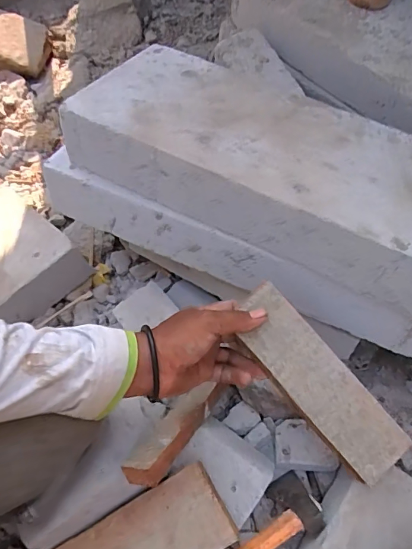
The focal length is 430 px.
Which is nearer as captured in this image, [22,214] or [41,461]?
[41,461]

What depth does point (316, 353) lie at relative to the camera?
1.415ft

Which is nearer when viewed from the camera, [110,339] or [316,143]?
[110,339]

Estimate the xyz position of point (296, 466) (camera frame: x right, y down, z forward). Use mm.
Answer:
(117, 248, 535)

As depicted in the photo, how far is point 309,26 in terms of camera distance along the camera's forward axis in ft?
2.241

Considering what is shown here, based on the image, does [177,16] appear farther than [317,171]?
Yes

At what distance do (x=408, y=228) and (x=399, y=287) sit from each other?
0.059m

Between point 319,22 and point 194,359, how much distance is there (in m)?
0.578

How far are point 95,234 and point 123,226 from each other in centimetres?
17.8

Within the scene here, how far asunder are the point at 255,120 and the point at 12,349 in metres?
0.364

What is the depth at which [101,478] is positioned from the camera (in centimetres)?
44.1

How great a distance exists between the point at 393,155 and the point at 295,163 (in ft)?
0.391

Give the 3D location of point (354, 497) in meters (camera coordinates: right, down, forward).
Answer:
(0.160, 0.239, 0.443)

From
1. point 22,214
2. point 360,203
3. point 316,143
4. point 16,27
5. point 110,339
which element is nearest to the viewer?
point 110,339

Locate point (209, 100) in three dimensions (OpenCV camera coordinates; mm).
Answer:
(5, -209, 540)

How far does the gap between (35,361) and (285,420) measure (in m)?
0.345

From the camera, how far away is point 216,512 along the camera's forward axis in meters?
0.440

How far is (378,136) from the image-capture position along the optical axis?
520 mm

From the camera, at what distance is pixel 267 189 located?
1.456 ft

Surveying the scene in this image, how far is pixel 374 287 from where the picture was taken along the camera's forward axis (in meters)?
0.441

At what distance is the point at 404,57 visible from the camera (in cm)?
65.0

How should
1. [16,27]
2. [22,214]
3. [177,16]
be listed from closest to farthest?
1. [22,214]
2. [16,27]
3. [177,16]

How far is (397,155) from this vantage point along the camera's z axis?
498 mm
